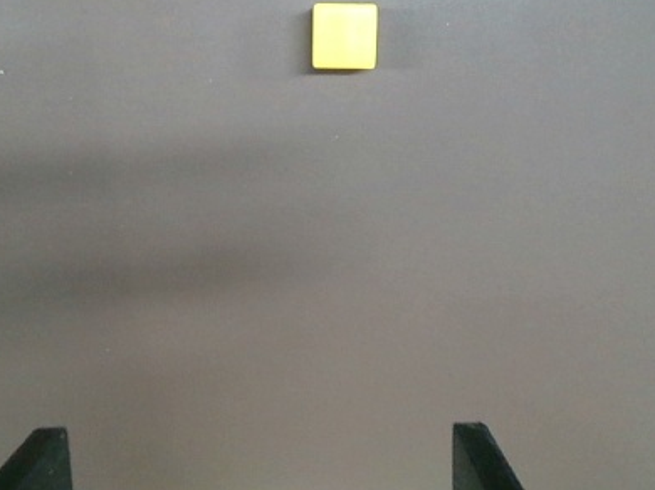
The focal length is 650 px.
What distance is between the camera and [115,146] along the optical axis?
22.51 inches

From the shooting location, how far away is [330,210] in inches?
23.37

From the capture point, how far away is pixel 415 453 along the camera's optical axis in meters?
0.673

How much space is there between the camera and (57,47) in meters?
0.544

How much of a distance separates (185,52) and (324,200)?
17.9cm

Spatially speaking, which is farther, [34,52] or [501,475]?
[34,52]

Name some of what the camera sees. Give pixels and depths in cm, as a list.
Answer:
- block [346,37]: 50.5 cm

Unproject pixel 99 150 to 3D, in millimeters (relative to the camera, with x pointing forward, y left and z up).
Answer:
(572, 204, 85)

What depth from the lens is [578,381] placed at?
25.66 inches

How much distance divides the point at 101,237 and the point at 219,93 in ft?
0.573

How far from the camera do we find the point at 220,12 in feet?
1.768

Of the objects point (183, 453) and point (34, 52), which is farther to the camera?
point (183, 453)

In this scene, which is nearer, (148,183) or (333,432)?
(148,183)

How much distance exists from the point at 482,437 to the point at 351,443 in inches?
21.52

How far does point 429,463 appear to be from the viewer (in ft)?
2.219

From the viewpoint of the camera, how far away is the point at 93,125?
0.565 m

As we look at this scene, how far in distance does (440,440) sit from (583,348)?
167 mm

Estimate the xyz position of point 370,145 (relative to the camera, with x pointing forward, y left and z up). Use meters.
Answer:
(0.576, -0.038, 0.089)
